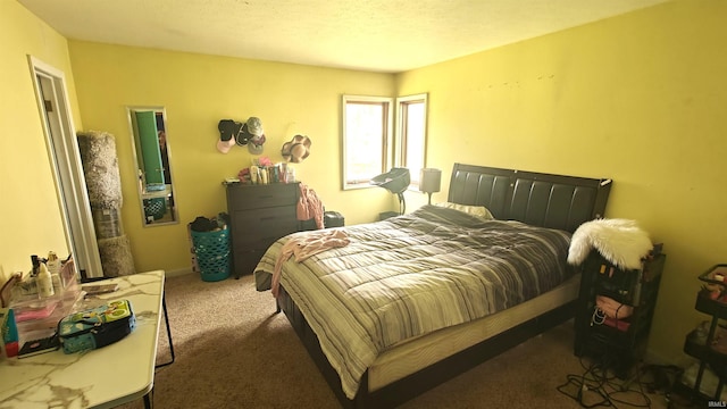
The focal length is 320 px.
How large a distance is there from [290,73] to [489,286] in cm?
326

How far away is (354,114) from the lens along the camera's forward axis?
14.7 feet

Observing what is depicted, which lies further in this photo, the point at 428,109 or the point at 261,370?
the point at 428,109

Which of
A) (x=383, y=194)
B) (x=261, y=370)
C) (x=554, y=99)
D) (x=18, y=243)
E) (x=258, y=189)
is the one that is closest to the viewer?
(x=18, y=243)

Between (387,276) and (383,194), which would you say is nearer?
(387,276)

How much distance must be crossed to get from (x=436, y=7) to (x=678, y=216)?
211cm

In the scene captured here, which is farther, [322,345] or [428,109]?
[428,109]

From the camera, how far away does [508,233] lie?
264 cm

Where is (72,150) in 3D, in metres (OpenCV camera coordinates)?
(-2.43, -0.45, 2.69)

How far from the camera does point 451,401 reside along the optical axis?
74.4 inches

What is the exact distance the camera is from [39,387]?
1.03 meters

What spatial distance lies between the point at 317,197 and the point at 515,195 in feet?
7.21

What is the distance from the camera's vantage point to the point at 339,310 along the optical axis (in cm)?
171

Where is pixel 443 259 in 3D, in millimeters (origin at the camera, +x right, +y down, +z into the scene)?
(558, 384, 2248)

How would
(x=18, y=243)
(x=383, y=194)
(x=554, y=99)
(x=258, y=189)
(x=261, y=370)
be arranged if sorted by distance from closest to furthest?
(x=18, y=243)
(x=261, y=370)
(x=554, y=99)
(x=258, y=189)
(x=383, y=194)

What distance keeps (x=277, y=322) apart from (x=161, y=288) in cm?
121

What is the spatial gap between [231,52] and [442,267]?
3.03 m

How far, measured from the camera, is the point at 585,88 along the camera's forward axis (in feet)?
8.32

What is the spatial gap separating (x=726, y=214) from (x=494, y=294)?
146 cm

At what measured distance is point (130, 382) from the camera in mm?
1043

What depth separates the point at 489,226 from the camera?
2.87 metres

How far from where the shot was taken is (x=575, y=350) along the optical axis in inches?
90.8

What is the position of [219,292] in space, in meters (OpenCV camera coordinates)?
(-1.42, 0.87, 3.20)
